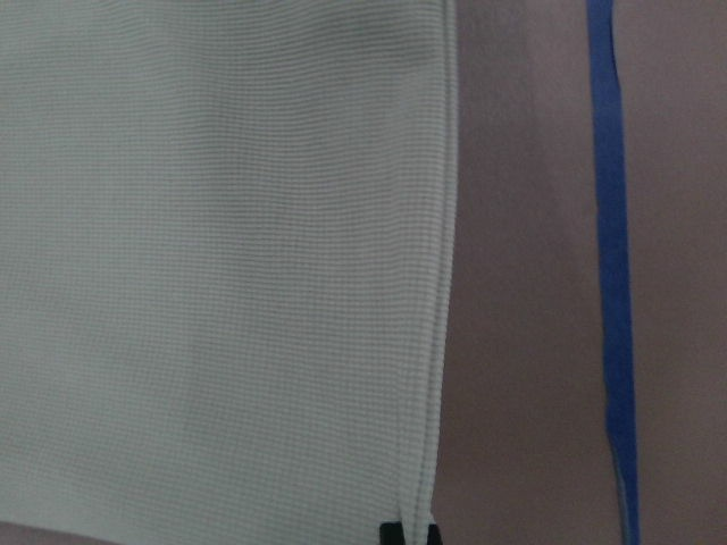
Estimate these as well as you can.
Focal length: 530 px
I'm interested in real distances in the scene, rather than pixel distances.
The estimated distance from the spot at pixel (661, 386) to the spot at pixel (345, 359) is 11.0 cm.
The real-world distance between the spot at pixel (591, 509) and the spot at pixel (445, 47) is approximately 17.0 cm.
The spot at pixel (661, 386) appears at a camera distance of 18.1 cm.
